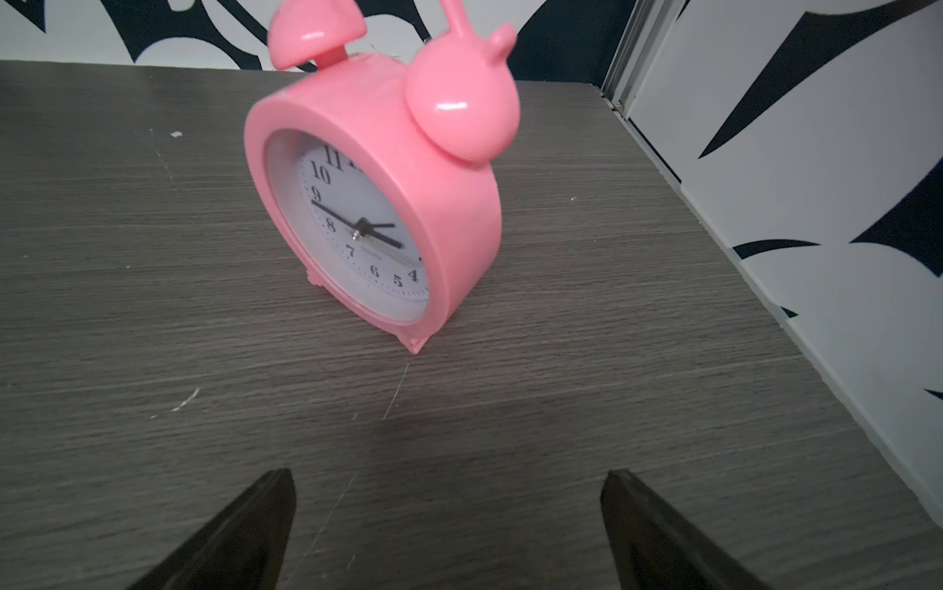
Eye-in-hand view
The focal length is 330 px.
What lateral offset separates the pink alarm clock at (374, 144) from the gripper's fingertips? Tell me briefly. It comes to 24 mm left.
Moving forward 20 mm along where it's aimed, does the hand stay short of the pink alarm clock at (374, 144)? yes
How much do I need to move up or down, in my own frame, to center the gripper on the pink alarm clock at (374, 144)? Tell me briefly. Moving 82 mm up aligns it.
